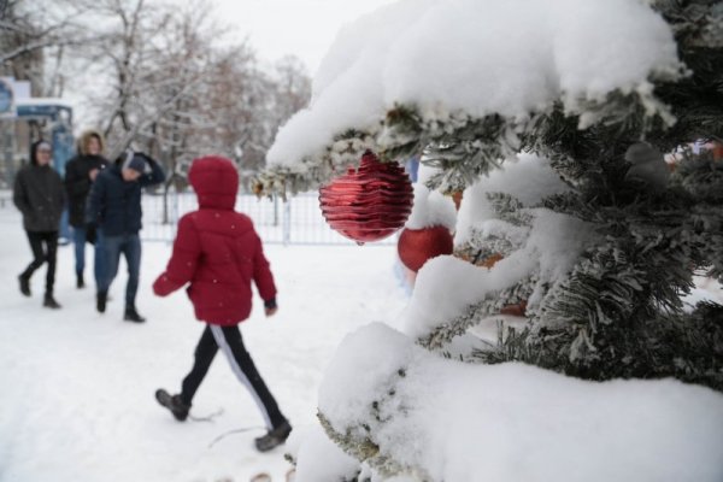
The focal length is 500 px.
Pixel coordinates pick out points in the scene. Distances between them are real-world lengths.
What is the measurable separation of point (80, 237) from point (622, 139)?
7.52 meters

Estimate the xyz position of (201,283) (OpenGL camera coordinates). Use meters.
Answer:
(-1.11, -0.30, -3.50)

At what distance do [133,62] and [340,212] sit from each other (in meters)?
16.0

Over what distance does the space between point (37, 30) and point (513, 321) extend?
15.6m

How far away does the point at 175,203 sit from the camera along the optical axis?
472 inches

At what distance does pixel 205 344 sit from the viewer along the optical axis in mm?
3582

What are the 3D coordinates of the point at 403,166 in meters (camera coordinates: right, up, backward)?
(0.09, 0.16, -1.07)

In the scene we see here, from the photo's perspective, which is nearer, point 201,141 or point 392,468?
point 392,468

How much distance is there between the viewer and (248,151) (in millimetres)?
30922

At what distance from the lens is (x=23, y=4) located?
41.7 ft

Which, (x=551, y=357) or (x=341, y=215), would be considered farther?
(x=341, y=215)

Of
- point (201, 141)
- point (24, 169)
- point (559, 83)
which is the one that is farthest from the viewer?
point (201, 141)

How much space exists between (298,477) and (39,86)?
23163 mm

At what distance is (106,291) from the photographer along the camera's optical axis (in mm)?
6172

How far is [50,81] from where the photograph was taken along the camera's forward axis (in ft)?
68.3

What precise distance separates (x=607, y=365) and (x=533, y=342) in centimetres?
13

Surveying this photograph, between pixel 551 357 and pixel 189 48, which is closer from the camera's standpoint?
pixel 551 357

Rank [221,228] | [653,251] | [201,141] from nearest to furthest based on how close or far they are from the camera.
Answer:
[653,251], [221,228], [201,141]

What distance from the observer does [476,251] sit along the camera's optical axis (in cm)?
106

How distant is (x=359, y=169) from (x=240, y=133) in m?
27.2

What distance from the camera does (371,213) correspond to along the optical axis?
1.01 m

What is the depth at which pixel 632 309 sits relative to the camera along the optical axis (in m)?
0.80

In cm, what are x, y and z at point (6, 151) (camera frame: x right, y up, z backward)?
(-1106, 280, -1563)
